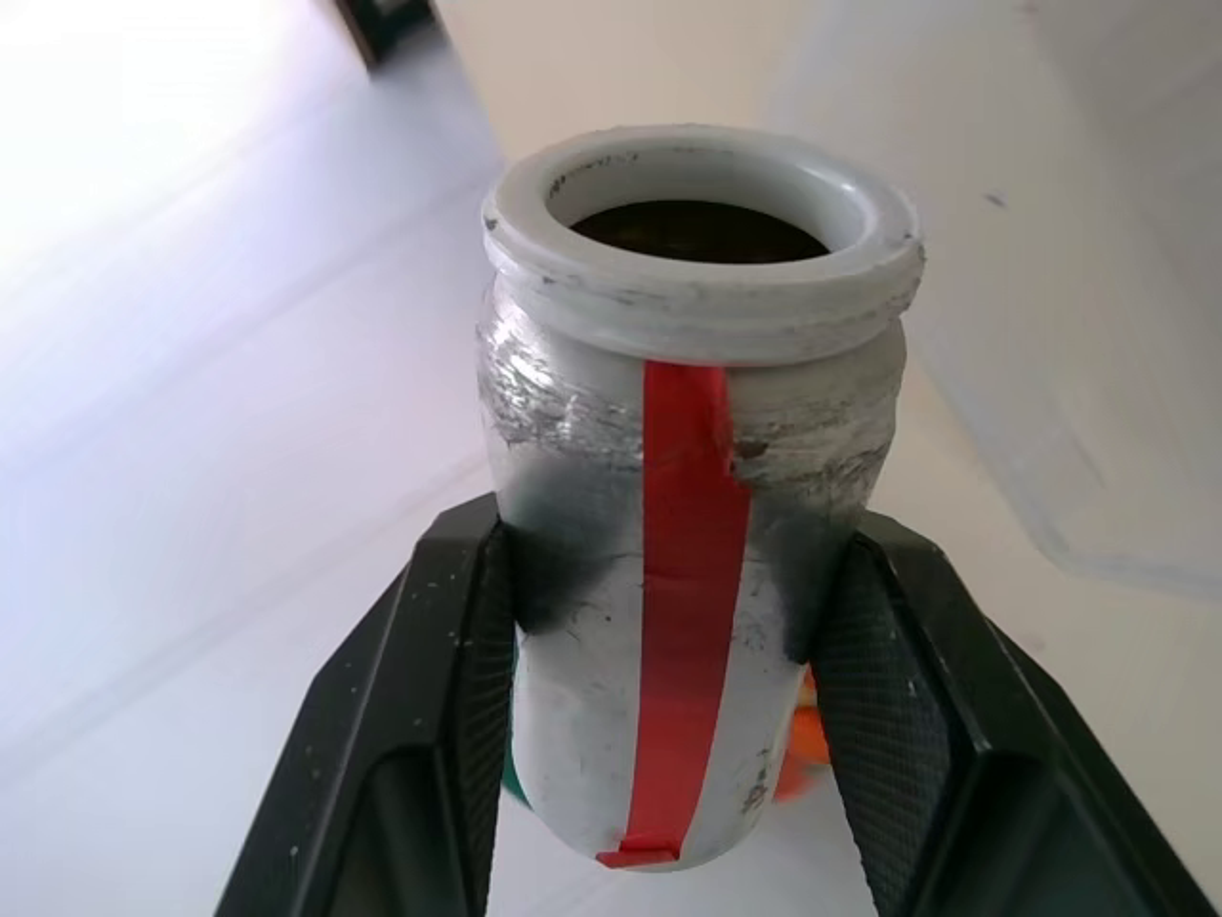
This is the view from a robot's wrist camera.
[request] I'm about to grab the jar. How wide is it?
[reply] 1.5 inches
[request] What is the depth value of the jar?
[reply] 2.3 inches
